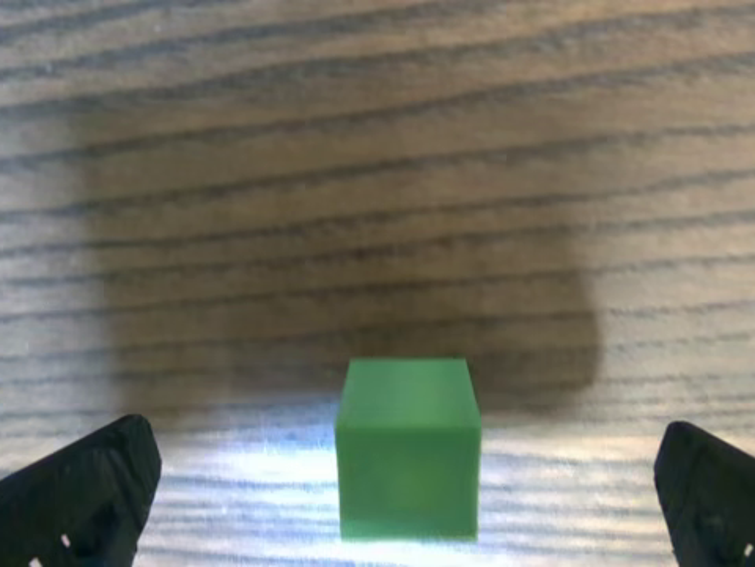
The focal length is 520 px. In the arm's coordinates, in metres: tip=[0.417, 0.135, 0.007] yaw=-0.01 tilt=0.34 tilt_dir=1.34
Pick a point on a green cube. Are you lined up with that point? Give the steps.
Green cube: at (408, 422)
Spot straight below the gripper: (408, 441)
Error right in the picture ≈ 0.000 m
Error up in the picture ≈ 0.005 m
Picture right, in the arm's axes = (cos(yaw), sin(yaw)) = (cos(-0.01), sin(-0.01)) = (1.000, -0.010)
Picture up, in the arm's axes = (-sin(yaw), cos(yaw)) = (0.010, 1.000)
Move = error right × picture right + error up × picture up = 0.000 × (1.000, -0.010) + 0.005 × (0.010, 1.000) = (0.000, 0.005) m
Goal = tip + move = (0.417, 0.135) + (0.000, 0.005) = (0.417, 0.140) m
Distance to move = √(0.000² + 0.005²) = 0.005 m
Lined up (within 0.02 m)? 0.005 < 0.02, so yes
